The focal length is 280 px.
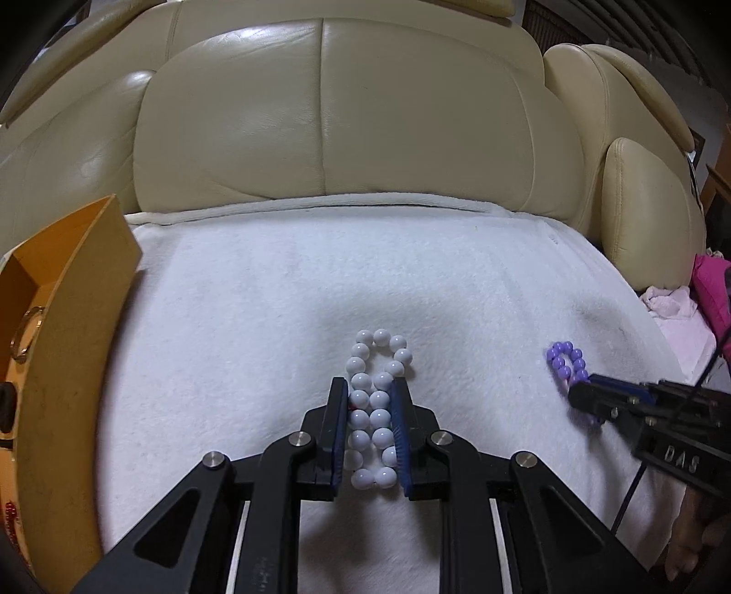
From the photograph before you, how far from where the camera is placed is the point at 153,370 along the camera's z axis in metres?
0.125

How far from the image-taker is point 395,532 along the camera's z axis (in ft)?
0.304

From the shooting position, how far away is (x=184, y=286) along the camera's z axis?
0.557ft

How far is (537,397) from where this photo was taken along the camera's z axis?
14.2cm

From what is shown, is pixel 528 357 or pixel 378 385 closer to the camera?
pixel 378 385

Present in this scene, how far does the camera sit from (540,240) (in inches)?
10.44

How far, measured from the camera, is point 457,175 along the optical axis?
272 mm

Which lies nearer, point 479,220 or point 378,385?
point 378,385

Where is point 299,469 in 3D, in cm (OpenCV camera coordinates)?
(-1.8, 4.3, 6.8)

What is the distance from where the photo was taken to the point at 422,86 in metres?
0.224

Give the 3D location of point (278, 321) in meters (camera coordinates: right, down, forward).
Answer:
(-0.050, 0.005, 0.157)

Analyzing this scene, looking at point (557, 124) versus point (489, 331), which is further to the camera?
point (557, 124)

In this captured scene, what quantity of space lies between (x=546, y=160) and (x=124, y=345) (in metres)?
0.502

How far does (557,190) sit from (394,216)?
11.55 inches

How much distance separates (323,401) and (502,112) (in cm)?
37.2

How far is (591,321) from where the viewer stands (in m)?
0.188

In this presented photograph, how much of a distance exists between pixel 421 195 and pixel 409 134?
6.7cm
